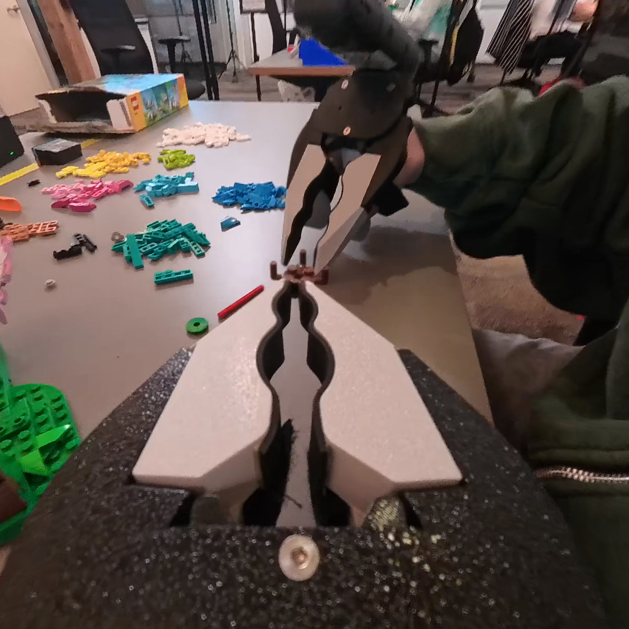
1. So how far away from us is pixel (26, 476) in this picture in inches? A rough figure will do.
Approx. 6 inches
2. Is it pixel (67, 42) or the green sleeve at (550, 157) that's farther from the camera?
Pixel (67, 42)
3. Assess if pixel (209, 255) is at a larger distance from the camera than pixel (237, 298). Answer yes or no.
Yes
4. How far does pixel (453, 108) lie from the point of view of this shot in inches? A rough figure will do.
Approx. 147 inches
